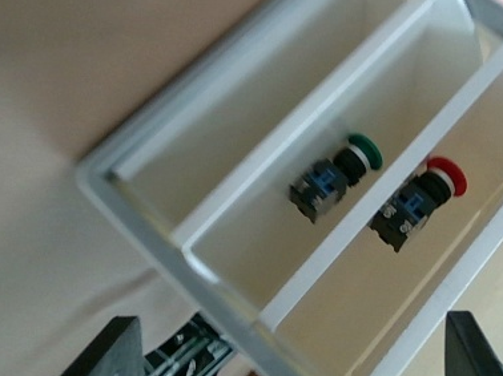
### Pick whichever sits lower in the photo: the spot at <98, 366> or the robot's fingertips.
the spot at <98, 366>

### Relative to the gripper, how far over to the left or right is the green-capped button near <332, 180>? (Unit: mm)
12 mm to the right

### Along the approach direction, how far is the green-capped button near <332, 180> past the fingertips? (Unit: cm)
24.7 cm

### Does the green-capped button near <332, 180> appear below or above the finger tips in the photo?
above

